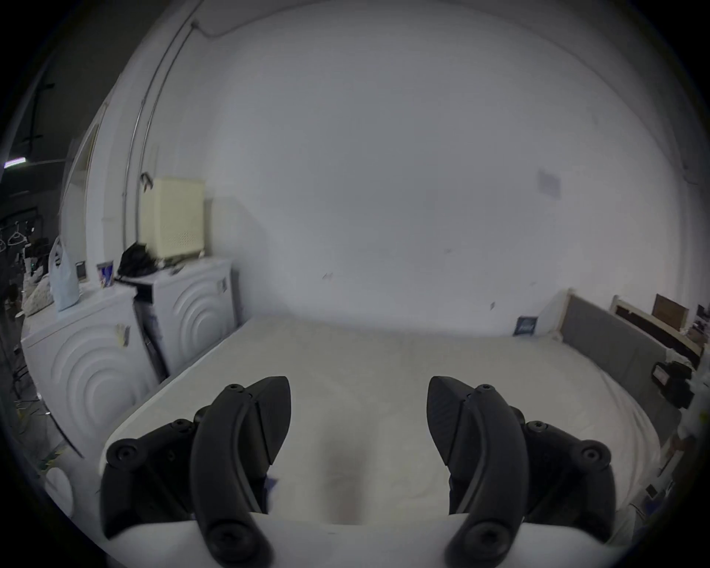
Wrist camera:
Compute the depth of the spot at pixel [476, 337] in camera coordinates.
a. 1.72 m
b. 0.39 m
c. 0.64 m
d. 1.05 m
d
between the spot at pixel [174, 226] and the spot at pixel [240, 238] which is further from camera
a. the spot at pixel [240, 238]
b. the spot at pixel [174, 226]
a
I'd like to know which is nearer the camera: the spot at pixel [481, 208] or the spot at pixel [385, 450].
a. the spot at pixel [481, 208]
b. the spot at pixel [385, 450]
b
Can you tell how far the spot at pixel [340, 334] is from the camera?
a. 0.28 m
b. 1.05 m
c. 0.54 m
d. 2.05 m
b
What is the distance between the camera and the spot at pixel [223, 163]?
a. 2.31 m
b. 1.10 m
b
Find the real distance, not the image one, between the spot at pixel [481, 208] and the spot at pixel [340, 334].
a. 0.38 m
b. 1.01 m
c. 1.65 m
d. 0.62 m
b
